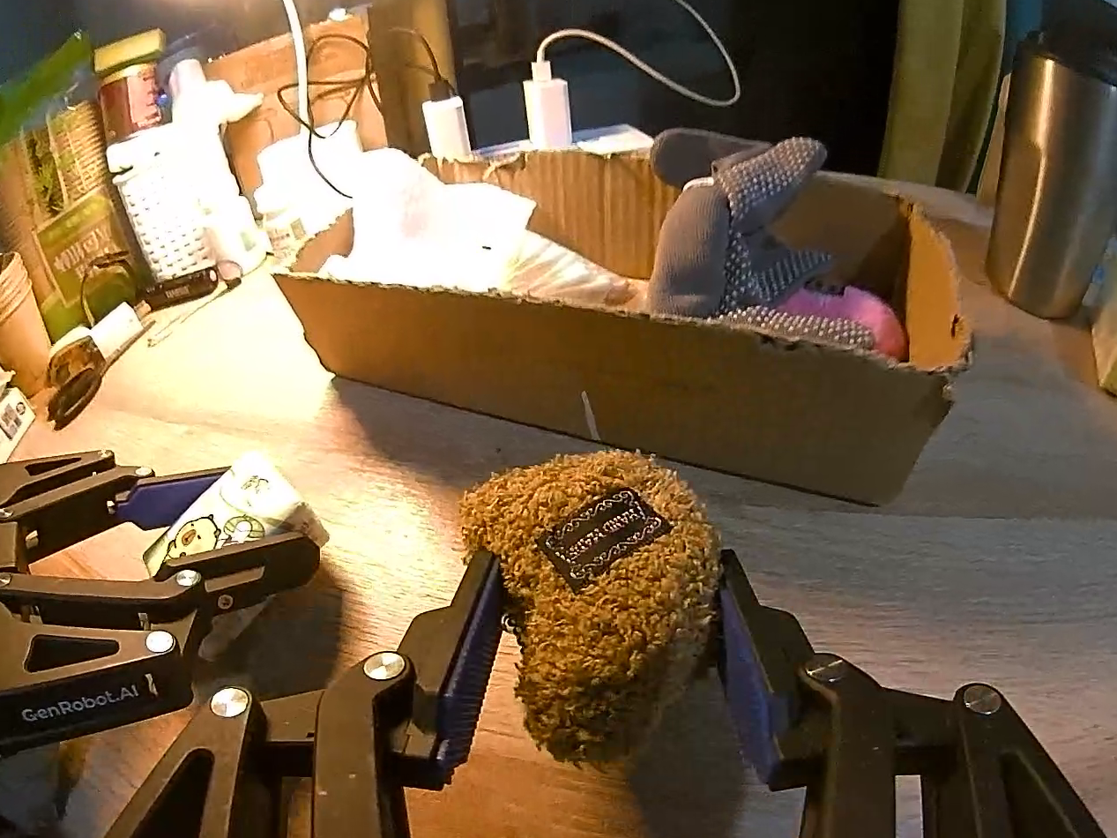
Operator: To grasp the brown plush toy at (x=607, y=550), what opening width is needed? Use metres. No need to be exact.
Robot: 0.04 m, roughly.
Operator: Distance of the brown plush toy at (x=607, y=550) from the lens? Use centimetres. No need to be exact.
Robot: Close to 11 cm.
